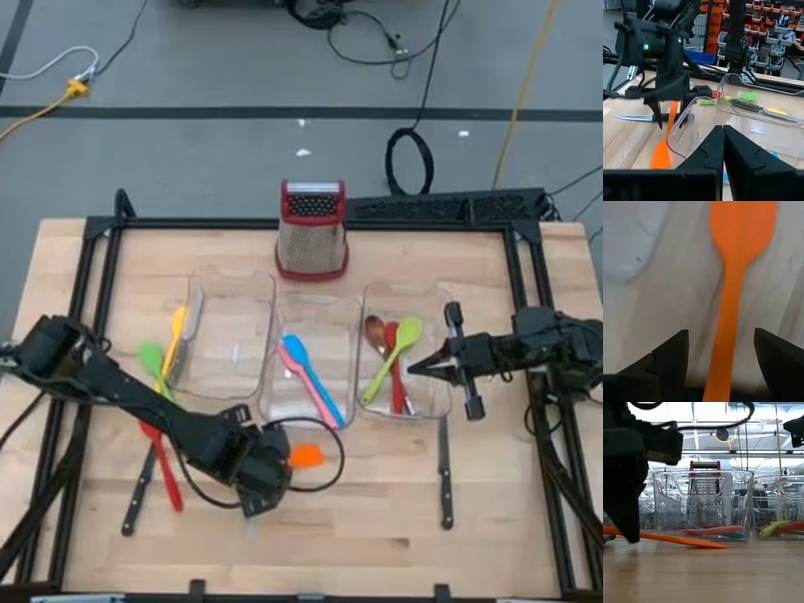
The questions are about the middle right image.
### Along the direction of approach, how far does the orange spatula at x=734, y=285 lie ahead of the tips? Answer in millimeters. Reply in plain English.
The along-axis distance from the fingertips to the orange spatula at x=734, y=285 works out to 8 mm.

